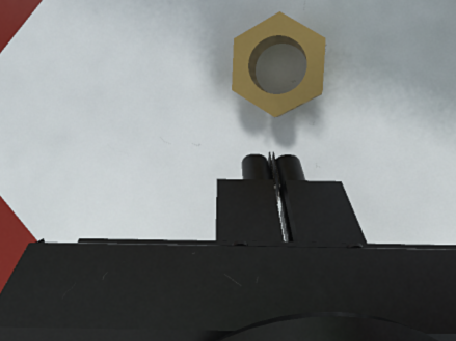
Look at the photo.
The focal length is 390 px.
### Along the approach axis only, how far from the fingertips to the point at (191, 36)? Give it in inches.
The point at (191, 36): 2 inches.

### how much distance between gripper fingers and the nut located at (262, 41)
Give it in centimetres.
Something like 5 centimetres.

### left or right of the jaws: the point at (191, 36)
I'd say left.

